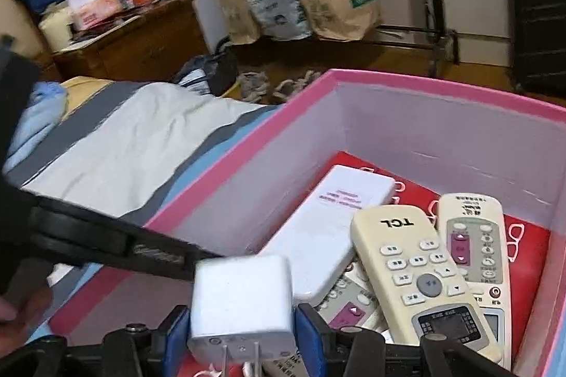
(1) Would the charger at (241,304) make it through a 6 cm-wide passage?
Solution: yes
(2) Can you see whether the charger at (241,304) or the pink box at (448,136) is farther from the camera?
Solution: the pink box
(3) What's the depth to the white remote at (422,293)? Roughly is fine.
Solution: around 19 cm
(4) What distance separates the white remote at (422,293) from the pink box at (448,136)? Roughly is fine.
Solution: around 14 cm
